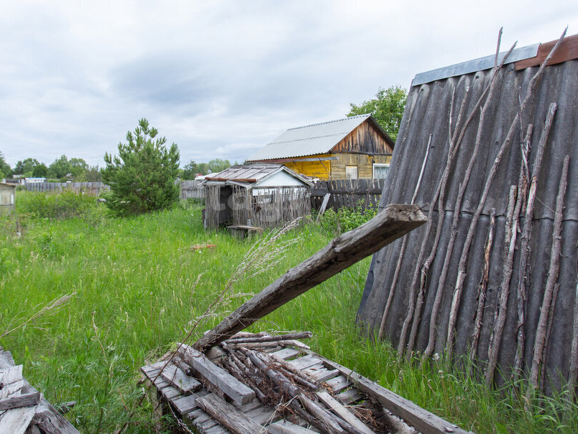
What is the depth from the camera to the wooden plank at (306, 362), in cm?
262.1
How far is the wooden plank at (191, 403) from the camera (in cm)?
221.3
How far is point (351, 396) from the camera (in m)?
2.207
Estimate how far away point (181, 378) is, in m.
2.432
